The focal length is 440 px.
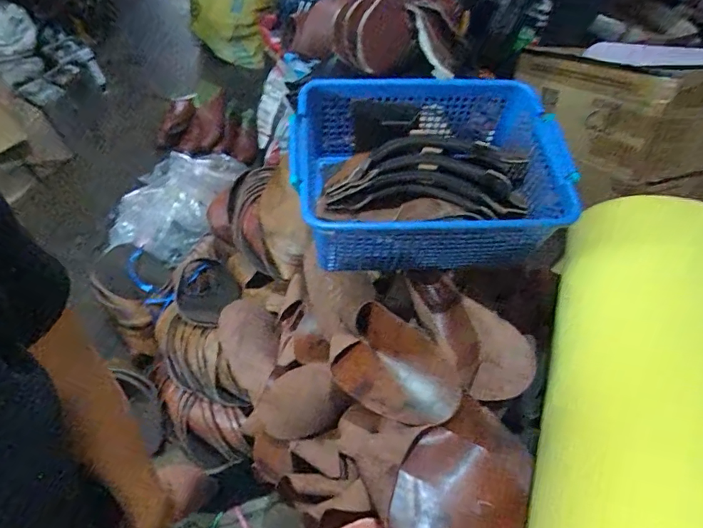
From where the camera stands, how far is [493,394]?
2.190ft

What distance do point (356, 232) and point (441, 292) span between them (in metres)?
0.203

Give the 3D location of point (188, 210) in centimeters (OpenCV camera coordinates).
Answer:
(-49.9, -16.3, 134.6)

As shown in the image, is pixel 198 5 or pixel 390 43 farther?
pixel 198 5

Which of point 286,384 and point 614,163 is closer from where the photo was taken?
point 286,384

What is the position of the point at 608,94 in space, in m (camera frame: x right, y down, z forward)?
(0.597, -0.393, 1.021)

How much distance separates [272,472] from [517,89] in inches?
32.83

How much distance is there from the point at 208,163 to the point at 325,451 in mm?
1091

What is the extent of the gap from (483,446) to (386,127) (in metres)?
0.547

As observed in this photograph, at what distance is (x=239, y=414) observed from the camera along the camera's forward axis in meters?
1.079

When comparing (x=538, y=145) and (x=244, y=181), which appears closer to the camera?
(x=538, y=145)

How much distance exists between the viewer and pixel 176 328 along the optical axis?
41.66 inches

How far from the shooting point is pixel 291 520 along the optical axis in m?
1.092

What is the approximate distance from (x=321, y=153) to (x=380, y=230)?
0.311 metres

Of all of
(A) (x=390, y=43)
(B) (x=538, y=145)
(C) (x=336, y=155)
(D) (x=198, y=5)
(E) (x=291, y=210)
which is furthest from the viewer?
(D) (x=198, y=5)

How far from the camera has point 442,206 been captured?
2.385ft

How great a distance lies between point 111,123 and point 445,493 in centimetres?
192.7

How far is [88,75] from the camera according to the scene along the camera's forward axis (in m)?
1.869

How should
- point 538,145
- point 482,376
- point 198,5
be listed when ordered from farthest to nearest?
point 198,5
point 538,145
point 482,376

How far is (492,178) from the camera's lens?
0.706 meters

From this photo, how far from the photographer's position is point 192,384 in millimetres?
1071

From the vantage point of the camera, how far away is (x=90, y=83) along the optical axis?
6.152 feet

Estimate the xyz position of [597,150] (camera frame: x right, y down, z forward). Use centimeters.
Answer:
(57.3, -26.3, 102.5)
